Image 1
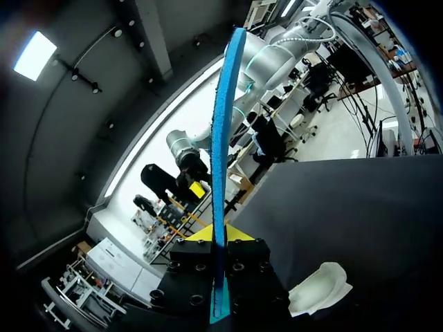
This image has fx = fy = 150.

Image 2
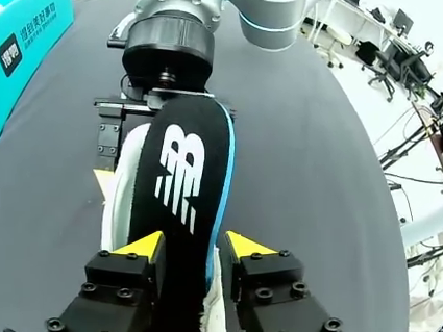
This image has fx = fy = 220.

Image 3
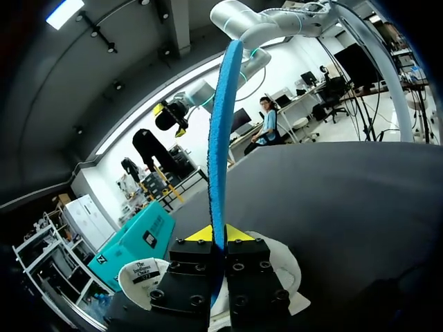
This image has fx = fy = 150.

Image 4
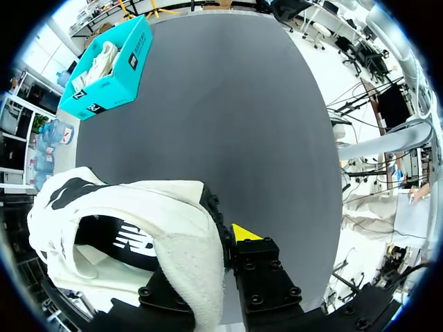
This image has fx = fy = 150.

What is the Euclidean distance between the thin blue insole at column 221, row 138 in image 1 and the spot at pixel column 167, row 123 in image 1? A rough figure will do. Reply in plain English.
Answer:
347 centimeters
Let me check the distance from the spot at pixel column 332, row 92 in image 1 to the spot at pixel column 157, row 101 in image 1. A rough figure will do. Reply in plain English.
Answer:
About 411 centimeters.
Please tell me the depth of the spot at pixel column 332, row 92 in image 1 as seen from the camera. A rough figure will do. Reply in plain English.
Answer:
I'd estimate 238 centimeters.
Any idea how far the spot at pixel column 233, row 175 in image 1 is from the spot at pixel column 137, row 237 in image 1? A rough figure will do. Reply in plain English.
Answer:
~291 centimeters
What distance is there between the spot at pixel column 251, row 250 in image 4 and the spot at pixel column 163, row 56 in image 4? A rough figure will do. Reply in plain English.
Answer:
approx 63 centimeters
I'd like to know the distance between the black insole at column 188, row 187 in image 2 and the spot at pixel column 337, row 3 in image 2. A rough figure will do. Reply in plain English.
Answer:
About 380 centimeters.
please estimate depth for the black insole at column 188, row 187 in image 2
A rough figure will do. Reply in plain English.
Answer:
Around 10 centimeters.
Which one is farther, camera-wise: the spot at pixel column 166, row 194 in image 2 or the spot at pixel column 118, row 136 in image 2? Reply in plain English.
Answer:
The farther one is the spot at pixel column 118, row 136 in image 2.
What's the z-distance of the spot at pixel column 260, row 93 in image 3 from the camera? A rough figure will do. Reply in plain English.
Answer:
316 centimeters.
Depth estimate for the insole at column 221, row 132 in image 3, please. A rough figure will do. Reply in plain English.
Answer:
Somewhere near 7 centimeters.
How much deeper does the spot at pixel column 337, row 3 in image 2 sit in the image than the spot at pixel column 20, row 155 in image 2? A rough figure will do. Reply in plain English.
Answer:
About 214 centimeters further away.
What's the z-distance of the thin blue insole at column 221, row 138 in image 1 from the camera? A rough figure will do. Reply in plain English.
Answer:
It's 7 centimeters away.
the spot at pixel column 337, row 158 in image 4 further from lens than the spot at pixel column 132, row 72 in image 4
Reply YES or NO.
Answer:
YES.
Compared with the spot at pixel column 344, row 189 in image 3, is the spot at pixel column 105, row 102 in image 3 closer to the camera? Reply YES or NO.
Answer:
NO.
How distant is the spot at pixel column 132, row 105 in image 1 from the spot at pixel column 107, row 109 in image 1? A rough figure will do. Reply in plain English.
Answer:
The distance is about 66 centimeters.
